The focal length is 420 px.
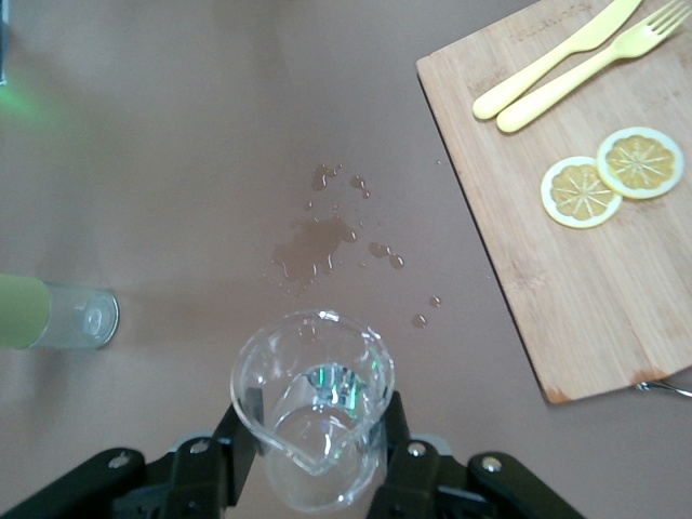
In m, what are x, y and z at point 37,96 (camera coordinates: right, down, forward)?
(-0.471, -0.249, 0.626)

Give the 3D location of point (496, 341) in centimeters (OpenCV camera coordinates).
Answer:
(12.3, 6.6, 34.6)

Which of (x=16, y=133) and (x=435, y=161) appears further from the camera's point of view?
(x=16, y=133)

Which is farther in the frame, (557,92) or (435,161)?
(435,161)

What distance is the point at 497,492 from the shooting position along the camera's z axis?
9.7cm

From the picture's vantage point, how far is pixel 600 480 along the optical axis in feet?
0.996

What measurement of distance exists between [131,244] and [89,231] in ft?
0.254

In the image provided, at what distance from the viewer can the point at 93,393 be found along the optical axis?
479mm

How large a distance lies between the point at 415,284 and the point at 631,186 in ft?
0.603

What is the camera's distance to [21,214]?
1.919 ft

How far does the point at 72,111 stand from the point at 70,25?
0.156 meters

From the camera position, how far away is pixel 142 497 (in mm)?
102

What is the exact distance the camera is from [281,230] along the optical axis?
0.437 meters

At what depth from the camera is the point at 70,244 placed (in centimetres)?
54.0

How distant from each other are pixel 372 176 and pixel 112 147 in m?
0.368

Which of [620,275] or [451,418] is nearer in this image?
[620,275]

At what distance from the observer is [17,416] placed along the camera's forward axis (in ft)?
1.674
